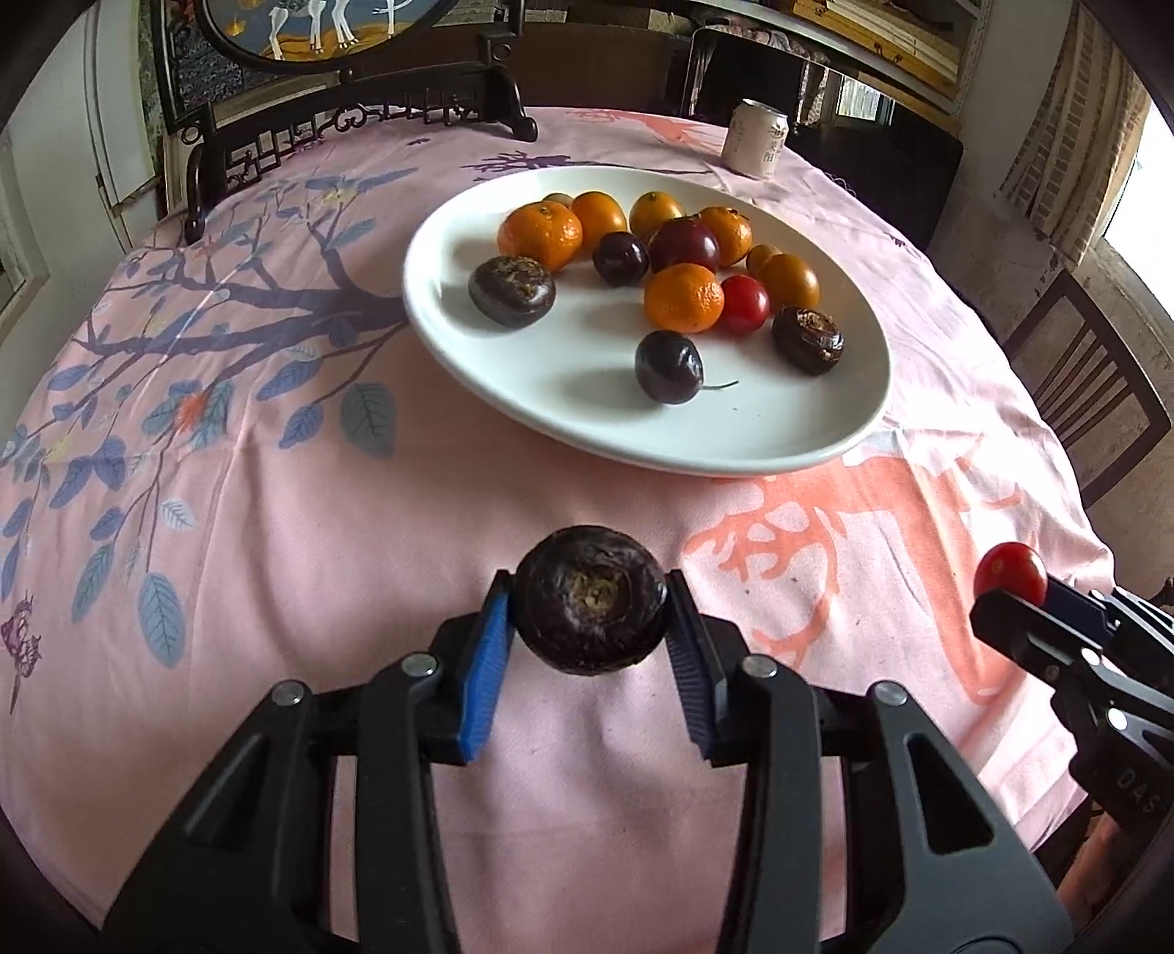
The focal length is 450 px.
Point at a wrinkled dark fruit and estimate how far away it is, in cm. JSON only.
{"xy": [588, 591], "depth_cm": 10.9}
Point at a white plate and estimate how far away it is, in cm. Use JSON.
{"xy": [560, 376], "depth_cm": 18.9}
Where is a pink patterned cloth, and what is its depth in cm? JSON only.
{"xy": [246, 481], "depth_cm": 14.8}
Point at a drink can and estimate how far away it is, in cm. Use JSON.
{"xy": [756, 137], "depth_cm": 36.8}
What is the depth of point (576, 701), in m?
0.125
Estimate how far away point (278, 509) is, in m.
0.144
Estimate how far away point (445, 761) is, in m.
0.065
